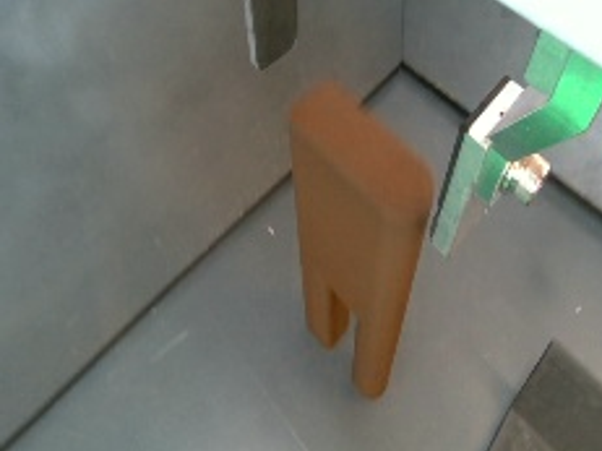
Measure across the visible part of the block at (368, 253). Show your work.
Actual size: about 14.8 cm
Opposite edges: (355, 100), (381, 393)
Size in pixels = sqrt((381 - 355)^2 + (393 - 100)^2) = 294 px
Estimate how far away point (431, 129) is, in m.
0.369
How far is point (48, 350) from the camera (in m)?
0.253
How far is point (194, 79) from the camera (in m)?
0.295
